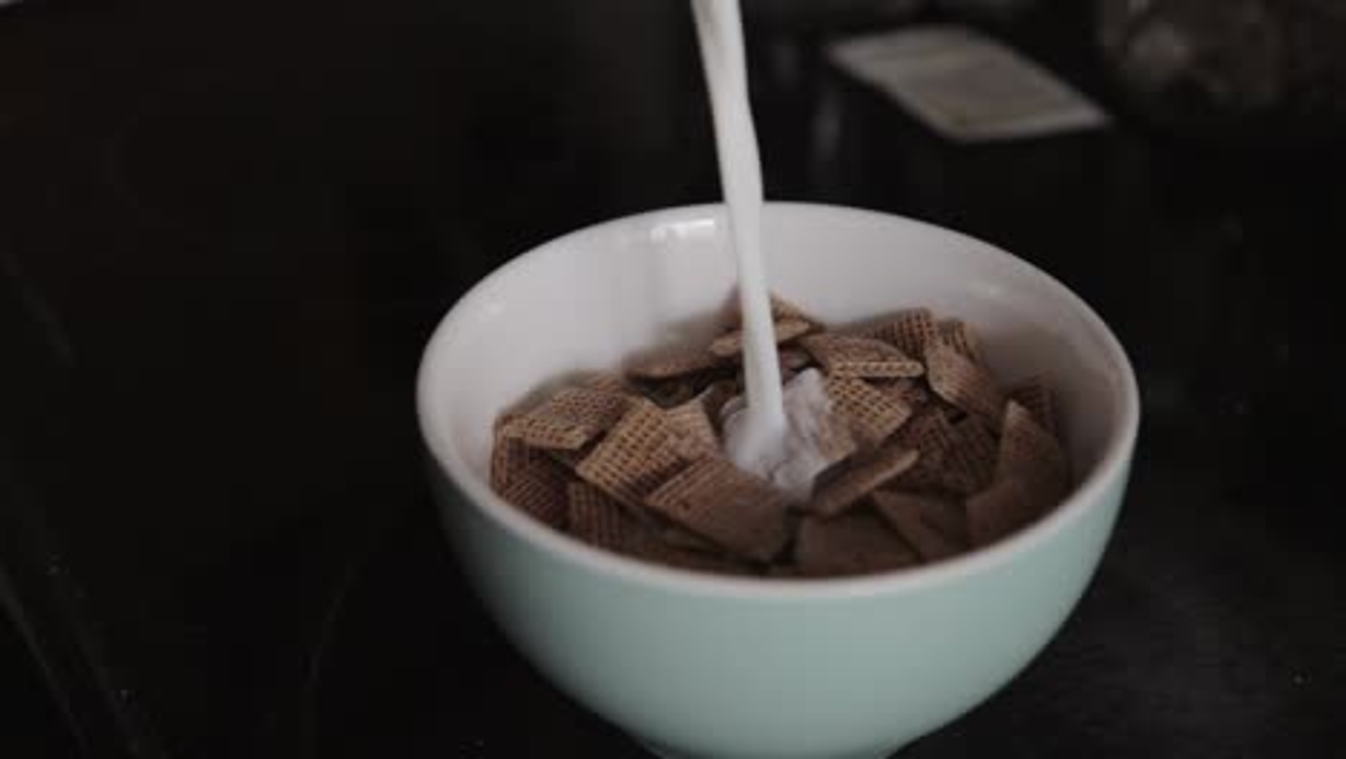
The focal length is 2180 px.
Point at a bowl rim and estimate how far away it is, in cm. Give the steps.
Location: (729, 582)
Opposite edges: (418, 426), (1125, 461)
Size in the image = √((1125 - 418)² + (461 - 426)²) = 708 px
Actual size ≈ 14.2 cm
Depth = focal length · actual size / size in the image = 2180 · 14.2 / 708 = 43.7 cm
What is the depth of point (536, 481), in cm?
50.5
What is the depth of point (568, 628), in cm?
44.2
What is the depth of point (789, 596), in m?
0.42
